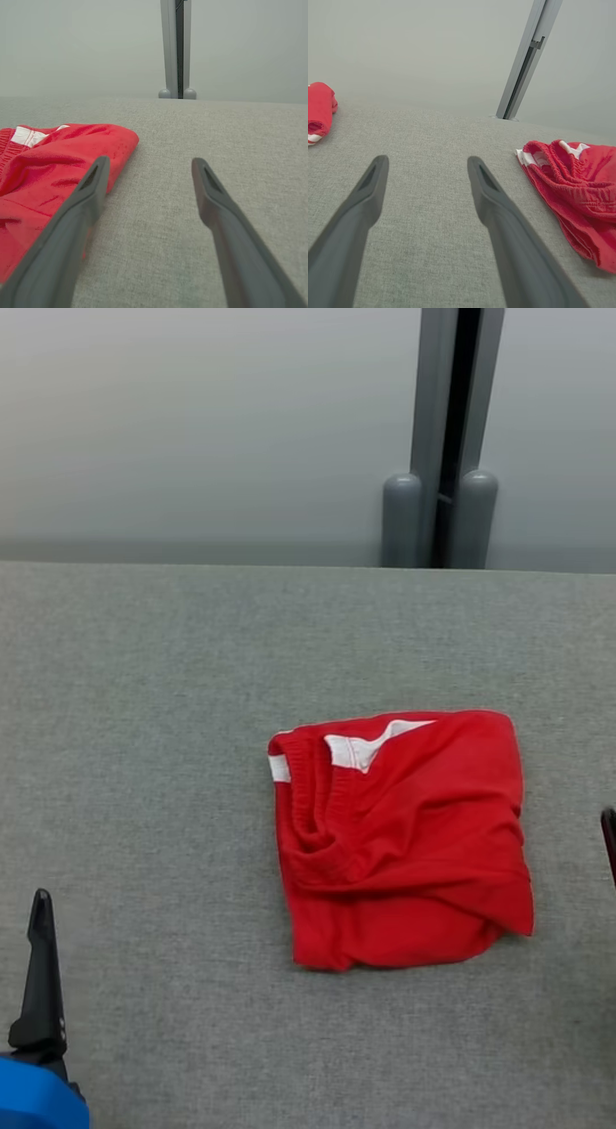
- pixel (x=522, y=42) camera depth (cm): 60.9
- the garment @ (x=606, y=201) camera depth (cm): 19.5
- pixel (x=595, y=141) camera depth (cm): 42.6
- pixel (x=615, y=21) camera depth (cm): 59.8
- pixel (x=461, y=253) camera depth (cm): 17.6
